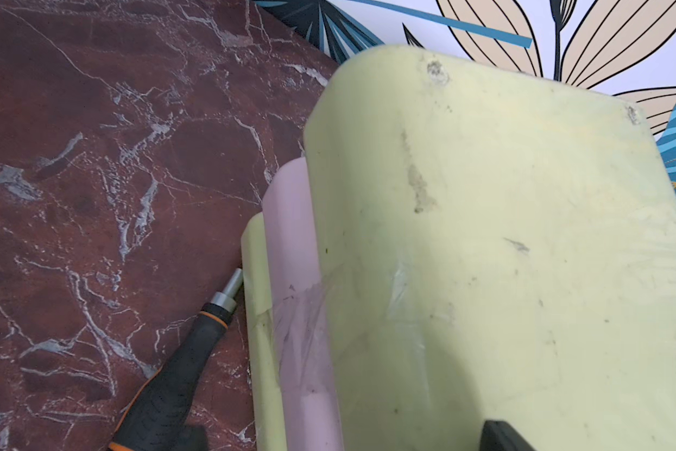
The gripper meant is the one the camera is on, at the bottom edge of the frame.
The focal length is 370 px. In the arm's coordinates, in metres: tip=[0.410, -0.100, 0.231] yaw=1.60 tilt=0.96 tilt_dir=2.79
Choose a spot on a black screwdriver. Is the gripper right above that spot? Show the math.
Black screwdriver: at (160, 402)
Going straight down, the gripper lands at: (206, 410)
Offset right in the image ~ -0.034 m
Offset up in the image ~ 0.005 m
Image right, in the arm's axes = (cos(yaw), sin(yaw)) = (cos(1.60), sin(1.60)) = (-0.029, 1.000)
Image up, in the arm's axes = (-sin(yaw), cos(yaw)) = (-1.000, -0.029)
Move = offset right * image right + offset up * image up = -0.034 * (-0.029, 1.000) + 0.005 * (-1.000, -0.029) = (-0.004, -0.034) m
New position = tip + move = (0.410, -0.100) + (-0.004, -0.034) = (0.406, -0.134) m
Distance to move = sqrt((-0.004)**2 + (-0.034)**2) = 0.034 m
Lined up (within 0.02 m)? 0.034 >= 0.02, so no
